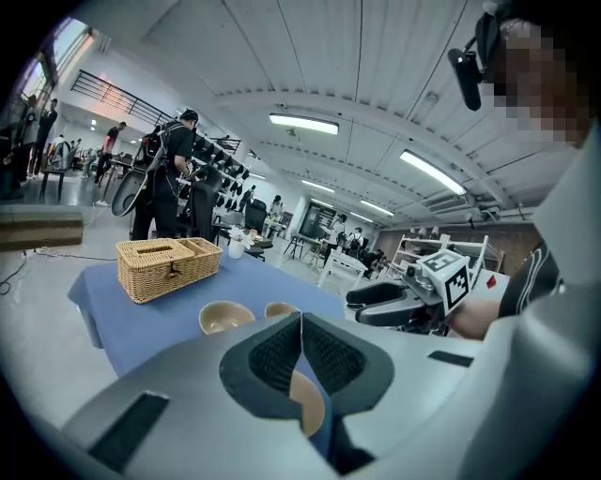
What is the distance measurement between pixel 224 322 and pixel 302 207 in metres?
4.459

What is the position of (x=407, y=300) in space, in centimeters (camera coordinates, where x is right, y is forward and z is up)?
(15.9, 17.0, -8.7)

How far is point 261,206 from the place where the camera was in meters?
2.779

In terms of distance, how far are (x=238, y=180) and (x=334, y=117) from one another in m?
2.407

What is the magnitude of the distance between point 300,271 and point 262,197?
2.783m

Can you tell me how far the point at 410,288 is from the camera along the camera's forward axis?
19.4 centimetres

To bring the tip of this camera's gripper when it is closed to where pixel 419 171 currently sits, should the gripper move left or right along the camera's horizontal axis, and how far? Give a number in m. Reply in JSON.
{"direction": "right", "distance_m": 2.311}

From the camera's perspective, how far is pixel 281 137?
117.86 inches

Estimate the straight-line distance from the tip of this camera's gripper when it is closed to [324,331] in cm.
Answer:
3.2

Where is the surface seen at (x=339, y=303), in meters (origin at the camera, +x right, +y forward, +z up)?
(0.192, 0.626, -0.293)

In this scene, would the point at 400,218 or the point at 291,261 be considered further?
the point at 400,218

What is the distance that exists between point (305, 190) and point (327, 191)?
0.726 metres

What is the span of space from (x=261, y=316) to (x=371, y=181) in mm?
3808

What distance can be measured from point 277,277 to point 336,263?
1830 mm

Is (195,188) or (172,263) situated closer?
(172,263)

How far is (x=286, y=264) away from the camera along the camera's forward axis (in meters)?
3.208

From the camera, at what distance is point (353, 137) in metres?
2.130

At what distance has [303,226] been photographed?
4.663 metres

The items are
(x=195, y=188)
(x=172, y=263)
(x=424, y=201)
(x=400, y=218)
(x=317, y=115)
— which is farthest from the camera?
(x=400, y=218)

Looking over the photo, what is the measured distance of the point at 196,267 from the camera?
0.362m

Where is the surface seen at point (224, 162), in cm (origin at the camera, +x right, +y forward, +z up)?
(-151.2, 248.8, 161.9)

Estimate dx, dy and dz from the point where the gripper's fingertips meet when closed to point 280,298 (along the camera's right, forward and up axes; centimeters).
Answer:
(-7.6, 38.4, -15.6)

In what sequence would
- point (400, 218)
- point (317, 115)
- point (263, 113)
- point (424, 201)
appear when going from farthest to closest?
point (400, 218) > point (424, 201) > point (263, 113) > point (317, 115)

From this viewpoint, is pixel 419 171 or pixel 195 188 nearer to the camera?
pixel 195 188

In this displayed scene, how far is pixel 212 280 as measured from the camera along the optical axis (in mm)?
423

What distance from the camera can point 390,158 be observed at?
224.1 centimetres

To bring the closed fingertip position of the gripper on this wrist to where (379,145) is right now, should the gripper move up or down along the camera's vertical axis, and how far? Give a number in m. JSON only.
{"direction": "up", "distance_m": 1.758}
